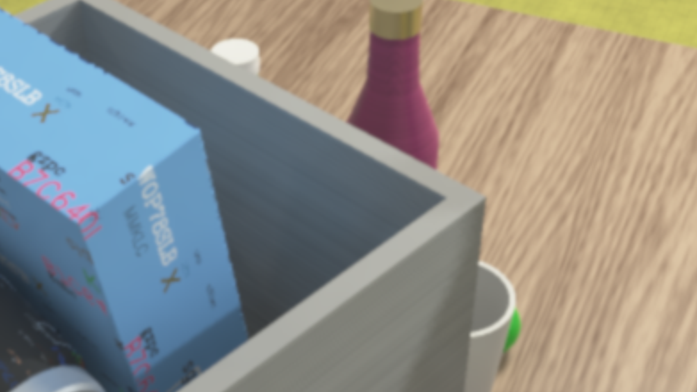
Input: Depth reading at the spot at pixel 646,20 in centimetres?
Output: 243.3
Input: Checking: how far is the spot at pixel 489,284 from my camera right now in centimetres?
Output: 68.2
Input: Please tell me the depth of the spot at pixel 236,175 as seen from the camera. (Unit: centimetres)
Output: 67.1
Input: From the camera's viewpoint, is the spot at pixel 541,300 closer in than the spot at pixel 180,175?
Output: nope
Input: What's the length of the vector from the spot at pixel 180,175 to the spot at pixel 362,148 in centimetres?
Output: 14.4
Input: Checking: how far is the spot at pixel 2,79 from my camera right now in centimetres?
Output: 48.9
